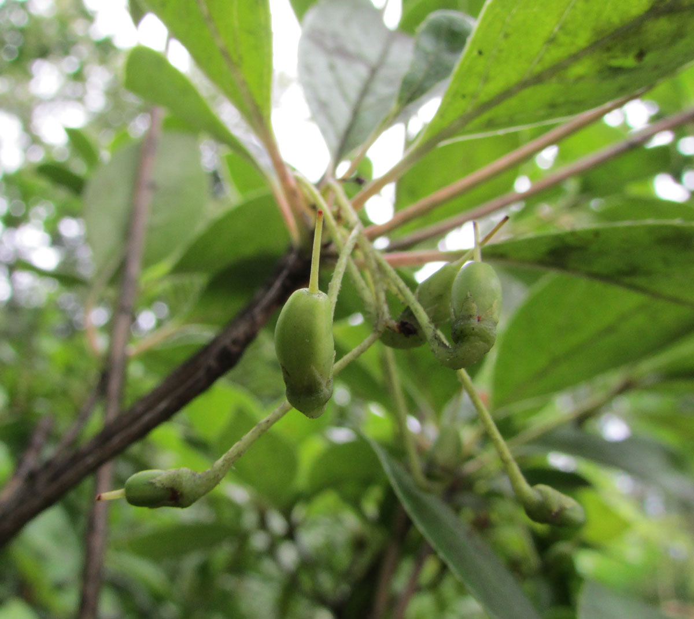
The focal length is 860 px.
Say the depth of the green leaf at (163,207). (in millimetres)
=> Approx. 159 mm.
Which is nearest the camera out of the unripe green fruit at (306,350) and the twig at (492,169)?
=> The unripe green fruit.
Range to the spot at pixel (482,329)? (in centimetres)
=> Approx. 8.0 cm.
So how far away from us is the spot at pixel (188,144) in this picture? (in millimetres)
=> Approx. 165 mm.
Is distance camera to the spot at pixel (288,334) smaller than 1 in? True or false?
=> False.
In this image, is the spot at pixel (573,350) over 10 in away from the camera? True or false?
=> False.
